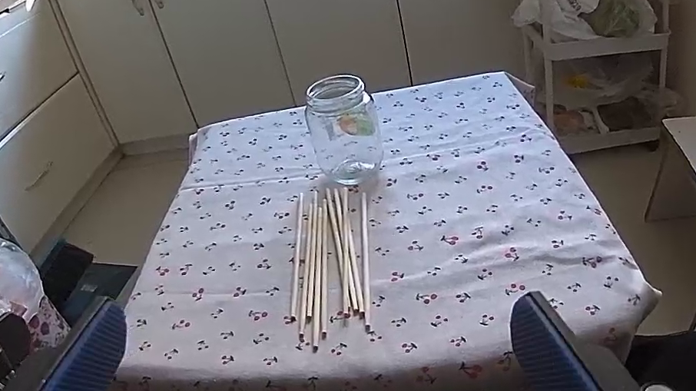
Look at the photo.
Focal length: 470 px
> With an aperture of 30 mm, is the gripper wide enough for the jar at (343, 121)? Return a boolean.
False
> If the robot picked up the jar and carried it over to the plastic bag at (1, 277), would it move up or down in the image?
Down.
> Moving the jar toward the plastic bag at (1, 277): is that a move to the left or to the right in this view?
Left.
